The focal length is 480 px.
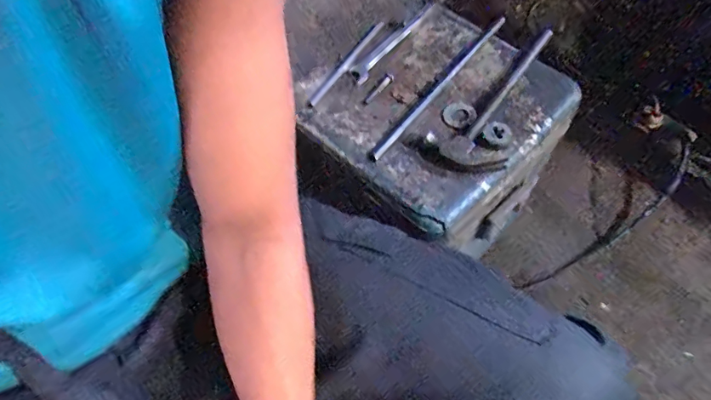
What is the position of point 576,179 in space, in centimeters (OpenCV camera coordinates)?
(47.3, -4.5, 103.4)

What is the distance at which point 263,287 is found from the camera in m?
0.350

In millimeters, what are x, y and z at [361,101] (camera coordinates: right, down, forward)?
(8, -137, 674)

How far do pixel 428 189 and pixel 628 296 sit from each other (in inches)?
25.74

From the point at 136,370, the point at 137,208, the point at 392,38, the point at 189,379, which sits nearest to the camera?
the point at 137,208

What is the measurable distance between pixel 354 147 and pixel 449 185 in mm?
134

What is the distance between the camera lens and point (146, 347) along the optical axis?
406 millimetres

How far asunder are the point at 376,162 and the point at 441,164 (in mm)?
83

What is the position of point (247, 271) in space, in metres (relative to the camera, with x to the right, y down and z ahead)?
(-0.078, 0.051, 0.349)

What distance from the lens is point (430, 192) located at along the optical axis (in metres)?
0.594

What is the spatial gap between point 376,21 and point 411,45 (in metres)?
0.080

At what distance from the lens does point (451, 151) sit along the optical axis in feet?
1.991

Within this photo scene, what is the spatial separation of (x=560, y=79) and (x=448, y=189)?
0.243 m

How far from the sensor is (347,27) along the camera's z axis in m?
0.771

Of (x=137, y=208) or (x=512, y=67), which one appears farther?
(x=512, y=67)

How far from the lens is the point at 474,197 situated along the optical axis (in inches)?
22.95

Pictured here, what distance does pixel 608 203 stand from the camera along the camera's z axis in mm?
1006

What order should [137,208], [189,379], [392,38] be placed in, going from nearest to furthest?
[137,208]
[189,379]
[392,38]

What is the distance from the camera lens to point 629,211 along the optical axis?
986mm

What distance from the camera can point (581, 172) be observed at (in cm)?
102.6

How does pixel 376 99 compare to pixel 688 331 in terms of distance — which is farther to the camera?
pixel 688 331

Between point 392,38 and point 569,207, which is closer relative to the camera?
point 392,38
